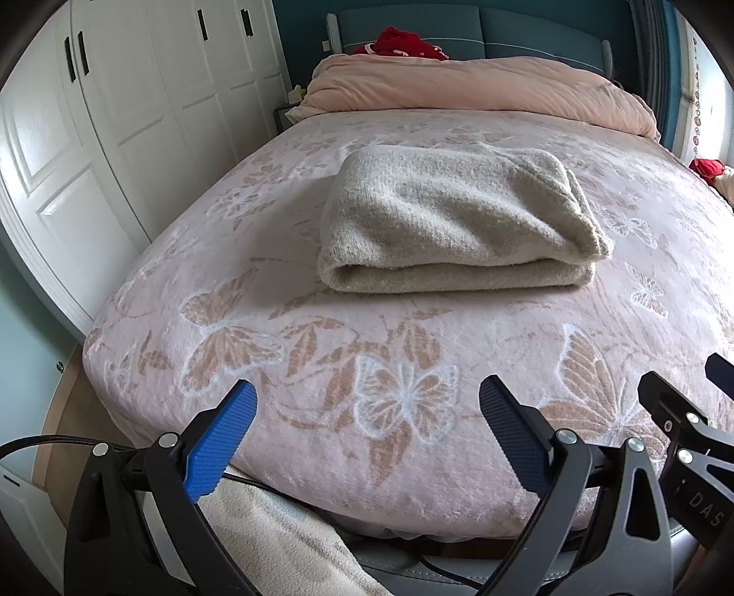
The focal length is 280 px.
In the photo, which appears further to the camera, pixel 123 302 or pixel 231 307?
pixel 123 302

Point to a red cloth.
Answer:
(404,44)

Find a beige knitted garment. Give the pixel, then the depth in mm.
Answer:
(453, 225), 203 mm

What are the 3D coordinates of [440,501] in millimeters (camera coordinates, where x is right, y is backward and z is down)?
(43, -129, 117)

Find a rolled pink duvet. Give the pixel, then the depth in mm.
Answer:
(482, 87), 719 mm

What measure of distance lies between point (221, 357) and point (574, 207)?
1.060 ft

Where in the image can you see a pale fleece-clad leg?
[285,540]

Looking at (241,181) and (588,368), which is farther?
(241,181)

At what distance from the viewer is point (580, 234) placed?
0.573ft

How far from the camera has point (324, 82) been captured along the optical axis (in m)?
0.84

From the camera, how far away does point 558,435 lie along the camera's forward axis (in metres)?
0.06

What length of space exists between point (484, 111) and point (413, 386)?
38.21 inches

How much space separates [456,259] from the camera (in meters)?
0.20

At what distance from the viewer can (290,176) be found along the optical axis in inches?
17.82

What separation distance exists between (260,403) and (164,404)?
0.10 m

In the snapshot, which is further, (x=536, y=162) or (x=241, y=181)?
(x=241, y=181)

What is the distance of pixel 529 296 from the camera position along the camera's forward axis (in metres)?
0.21

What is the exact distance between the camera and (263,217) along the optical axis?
0.36 m

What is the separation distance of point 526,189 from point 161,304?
397 mm

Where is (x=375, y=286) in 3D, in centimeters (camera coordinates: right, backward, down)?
(0.8, -22.2, -1.0)

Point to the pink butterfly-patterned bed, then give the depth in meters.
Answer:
[404,394], 0.173 meters

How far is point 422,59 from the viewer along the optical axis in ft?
3.01
